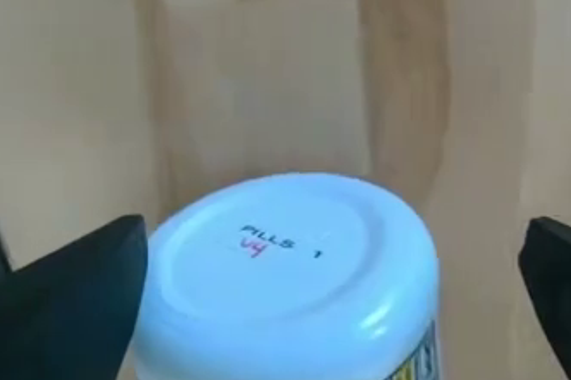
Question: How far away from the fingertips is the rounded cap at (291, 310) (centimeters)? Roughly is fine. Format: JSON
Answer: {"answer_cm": 2}

